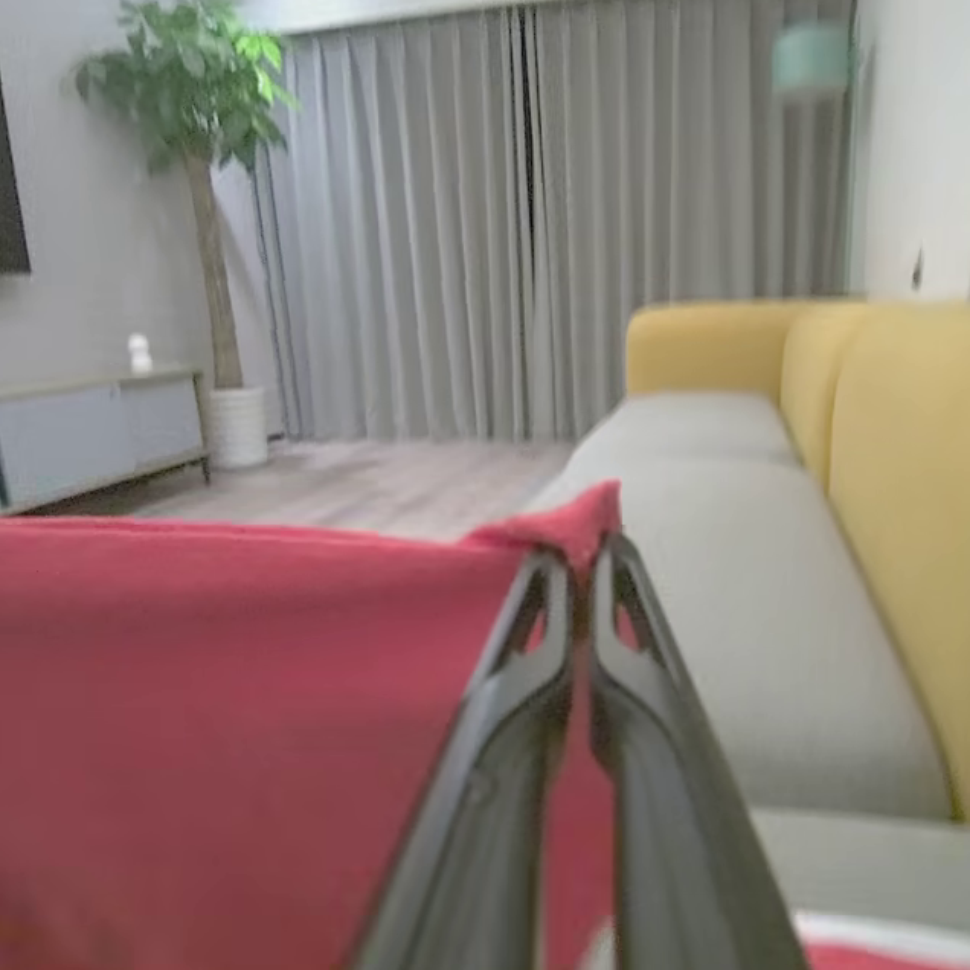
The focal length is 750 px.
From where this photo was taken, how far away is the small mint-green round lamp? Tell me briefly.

Its depth is about 2.72 metres.

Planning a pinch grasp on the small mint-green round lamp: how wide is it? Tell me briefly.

Approximately 0.28 metres.

